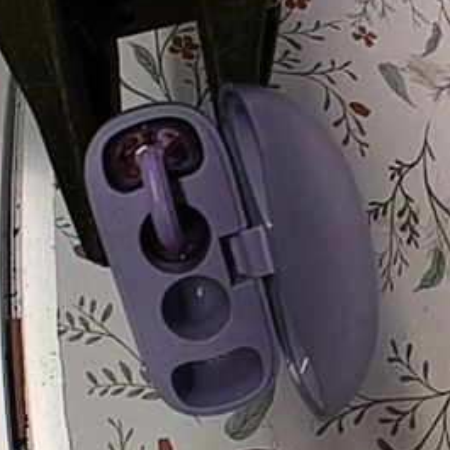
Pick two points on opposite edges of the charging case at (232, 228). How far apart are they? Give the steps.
Real span ~ 5.4 cm
Edges: (201, 112), (274, 379)
Span in the image = sqrt((274 - 201)**2 + (379 - 112)**2) = 277 px
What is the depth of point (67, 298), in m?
0.225
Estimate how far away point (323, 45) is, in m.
0.305
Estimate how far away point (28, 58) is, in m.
0.106
